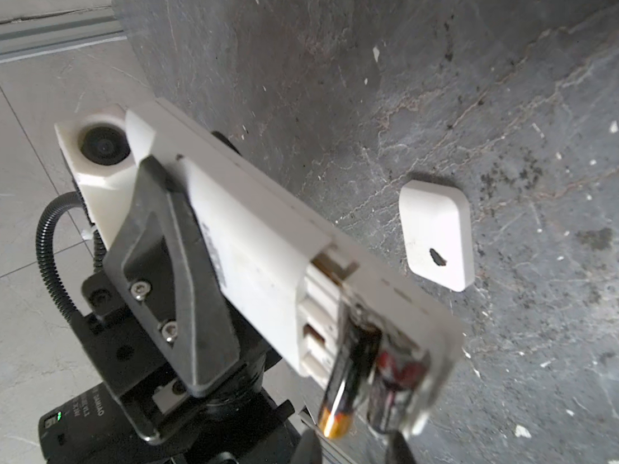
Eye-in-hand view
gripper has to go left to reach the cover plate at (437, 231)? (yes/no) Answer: No
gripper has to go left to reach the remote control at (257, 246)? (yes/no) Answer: Yes
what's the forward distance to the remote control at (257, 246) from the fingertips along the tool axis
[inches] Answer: Around 0.8 in forward.
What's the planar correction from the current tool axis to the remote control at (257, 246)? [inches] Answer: It's 0.9 in left and 1.7 in up in the gripper's frame.
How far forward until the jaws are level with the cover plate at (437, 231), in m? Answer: About 0.108 m.
